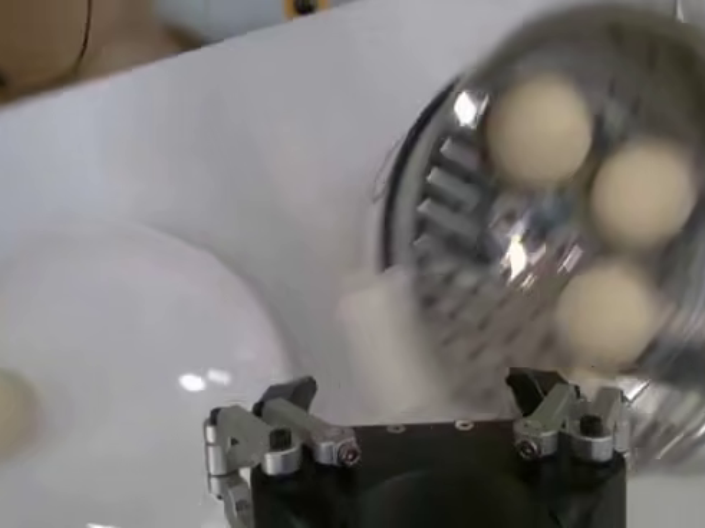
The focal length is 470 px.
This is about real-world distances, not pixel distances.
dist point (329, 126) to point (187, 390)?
Roughly 28.7 cm.

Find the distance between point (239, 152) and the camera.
Around 45.6 cm.

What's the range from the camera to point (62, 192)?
Around 43.4 cm.

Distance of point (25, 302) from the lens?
Maybe 43.1 cm.

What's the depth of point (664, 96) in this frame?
Point (664, 96) sits about 34.5 cm away.

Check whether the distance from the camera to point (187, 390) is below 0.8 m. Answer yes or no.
Yes

